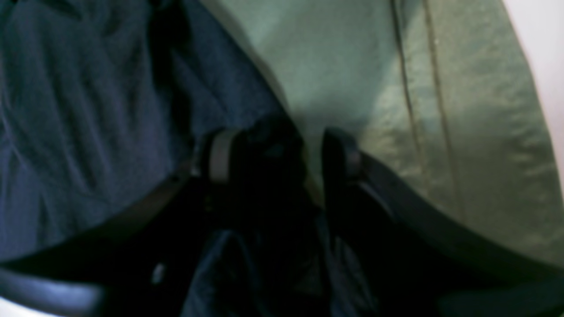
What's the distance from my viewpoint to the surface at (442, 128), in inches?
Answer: About 4.3 inches
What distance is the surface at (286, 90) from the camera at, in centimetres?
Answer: About 12.6 centimetres
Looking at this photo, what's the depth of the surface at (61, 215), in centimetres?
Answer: About 14.3 centimetres
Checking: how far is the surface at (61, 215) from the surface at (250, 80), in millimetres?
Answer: About 139 millimetres
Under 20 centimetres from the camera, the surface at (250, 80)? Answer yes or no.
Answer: Yes
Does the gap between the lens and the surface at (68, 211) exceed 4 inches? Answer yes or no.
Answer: Yes
